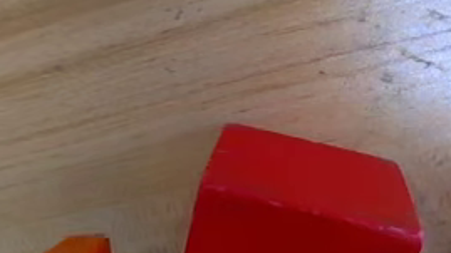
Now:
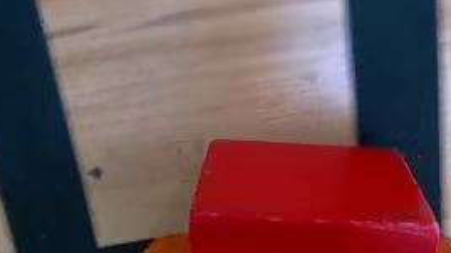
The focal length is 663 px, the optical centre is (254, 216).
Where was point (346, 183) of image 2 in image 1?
on the gripper
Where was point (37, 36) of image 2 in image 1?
out of view
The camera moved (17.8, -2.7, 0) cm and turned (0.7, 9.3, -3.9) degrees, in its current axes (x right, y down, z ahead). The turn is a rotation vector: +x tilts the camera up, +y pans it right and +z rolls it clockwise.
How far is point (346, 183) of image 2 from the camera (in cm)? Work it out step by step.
In image 1: it moves with the camera, so can't triangulate
Depth by eye ≈ 11.7 cm
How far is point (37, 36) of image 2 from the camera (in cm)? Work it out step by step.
In image 1: out of view, so can't triangulate
Depth by eye ≈ 13.7 cm
